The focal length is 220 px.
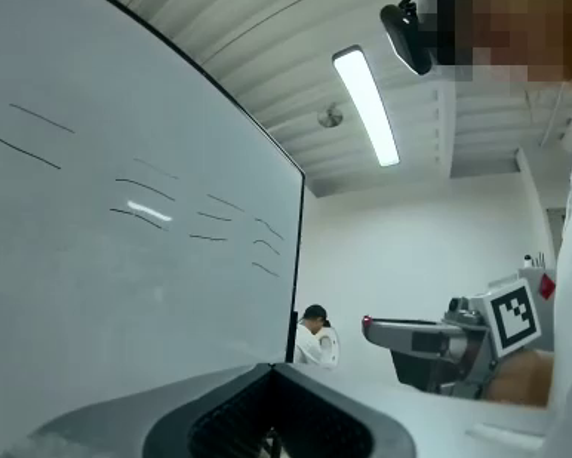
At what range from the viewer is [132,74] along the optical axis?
332mm

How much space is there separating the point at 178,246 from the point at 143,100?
303 millimetres

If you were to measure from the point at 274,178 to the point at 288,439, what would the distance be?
0.745m

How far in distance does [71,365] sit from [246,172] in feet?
1.949

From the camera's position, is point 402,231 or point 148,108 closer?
point 148,108

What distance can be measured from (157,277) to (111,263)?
0.090 m

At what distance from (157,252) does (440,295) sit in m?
2.752

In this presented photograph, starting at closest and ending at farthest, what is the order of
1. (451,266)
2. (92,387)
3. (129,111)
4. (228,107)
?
(92,387) → (129,111) → (228,107) → (451,266)

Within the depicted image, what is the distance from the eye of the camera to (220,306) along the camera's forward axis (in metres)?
0.487

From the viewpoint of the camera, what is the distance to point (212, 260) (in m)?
0.485

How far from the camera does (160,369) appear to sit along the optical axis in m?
0.331

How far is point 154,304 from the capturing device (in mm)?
347

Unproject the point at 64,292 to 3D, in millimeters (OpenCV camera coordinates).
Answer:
(-310, 86, 219)

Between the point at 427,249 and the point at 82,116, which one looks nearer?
the point at 82,116

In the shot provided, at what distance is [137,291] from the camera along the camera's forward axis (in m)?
0.322

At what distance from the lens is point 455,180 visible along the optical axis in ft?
8.301

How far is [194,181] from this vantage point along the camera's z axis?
0.462 meters

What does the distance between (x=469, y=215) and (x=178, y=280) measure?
309.1 cm

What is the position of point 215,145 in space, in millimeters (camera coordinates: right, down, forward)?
(-173, -211, 528)

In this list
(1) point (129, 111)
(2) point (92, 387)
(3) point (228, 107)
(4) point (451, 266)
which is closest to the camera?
(2) point (92, 387)

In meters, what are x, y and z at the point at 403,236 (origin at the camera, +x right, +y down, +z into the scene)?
(1.440, 0.077, 2.608)

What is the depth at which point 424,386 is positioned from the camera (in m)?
0.230

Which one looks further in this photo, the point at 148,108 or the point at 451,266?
the point at 451,266
